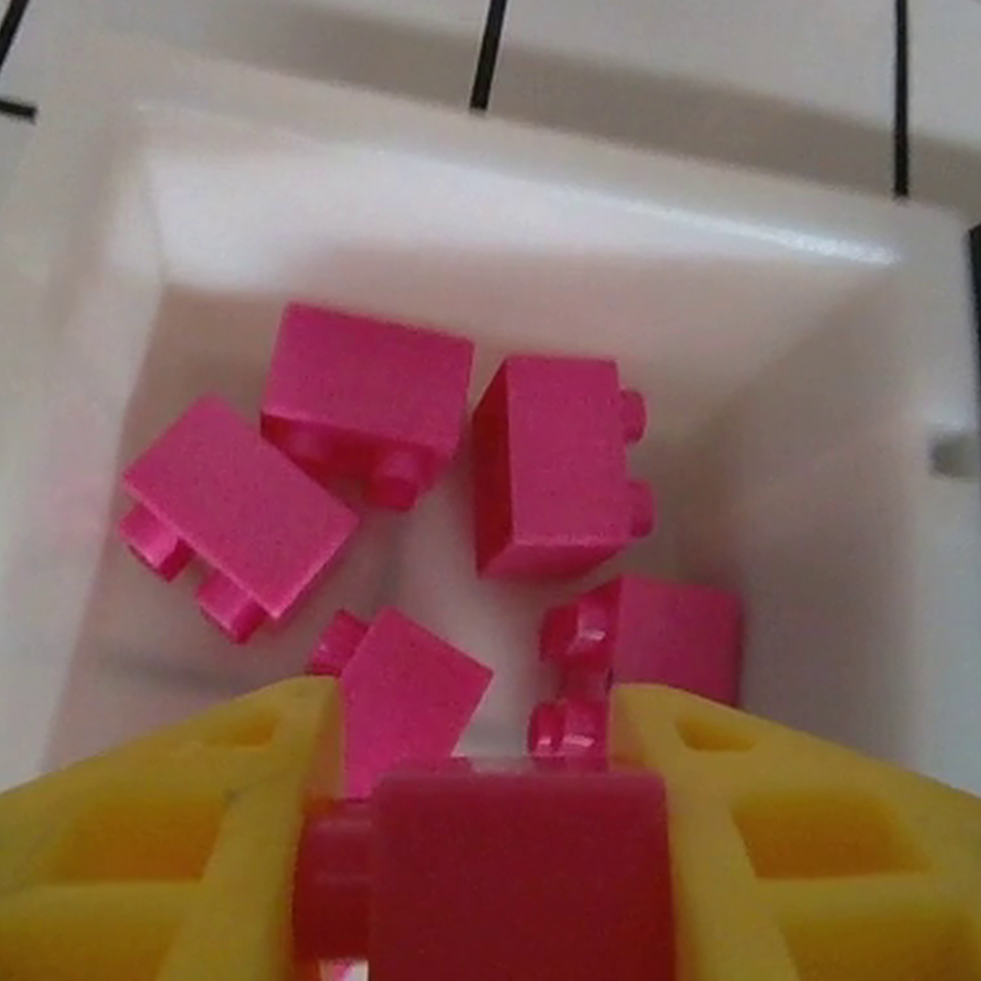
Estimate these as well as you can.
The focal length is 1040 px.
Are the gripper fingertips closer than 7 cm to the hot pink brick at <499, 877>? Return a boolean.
True

